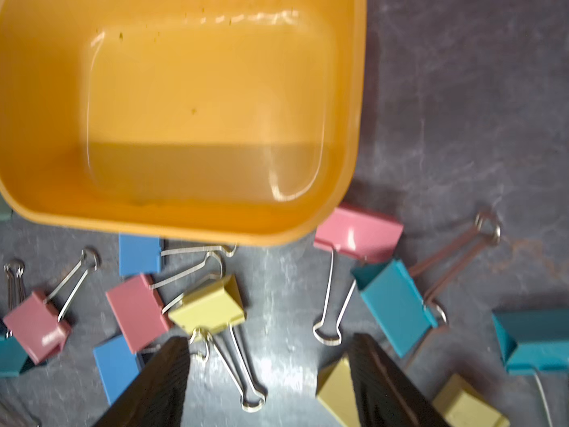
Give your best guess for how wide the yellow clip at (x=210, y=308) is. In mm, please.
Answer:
36 mm.
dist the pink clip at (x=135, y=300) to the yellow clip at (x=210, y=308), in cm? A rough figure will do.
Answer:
7 cm.
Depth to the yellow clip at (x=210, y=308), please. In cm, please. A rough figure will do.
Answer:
21 cm.
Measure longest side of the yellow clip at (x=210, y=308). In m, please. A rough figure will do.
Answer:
0.06 m.
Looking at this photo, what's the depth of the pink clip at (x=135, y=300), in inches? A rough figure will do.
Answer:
9 in.
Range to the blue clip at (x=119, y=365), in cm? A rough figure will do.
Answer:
23 cm.
